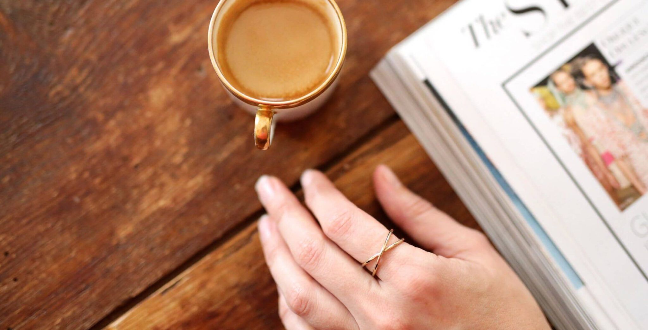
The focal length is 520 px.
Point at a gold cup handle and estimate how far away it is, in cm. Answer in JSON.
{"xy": [264, 128], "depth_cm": 22.8}
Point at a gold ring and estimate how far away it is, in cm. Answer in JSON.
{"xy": [382, 251], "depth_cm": 24.3}
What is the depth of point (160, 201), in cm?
29.5
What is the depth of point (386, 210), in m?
0.29
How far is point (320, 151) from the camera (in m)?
0.30
